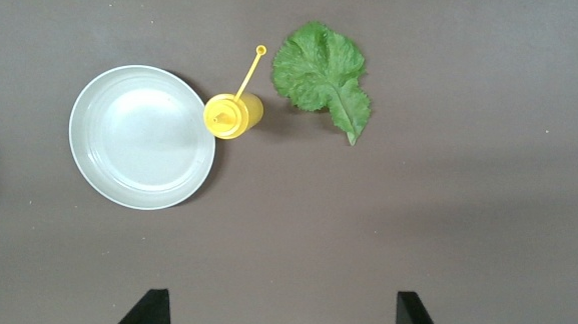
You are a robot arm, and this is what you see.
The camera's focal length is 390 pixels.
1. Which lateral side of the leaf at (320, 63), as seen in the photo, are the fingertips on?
left
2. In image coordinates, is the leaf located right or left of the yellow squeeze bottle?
right
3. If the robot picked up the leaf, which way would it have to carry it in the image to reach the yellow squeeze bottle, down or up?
down
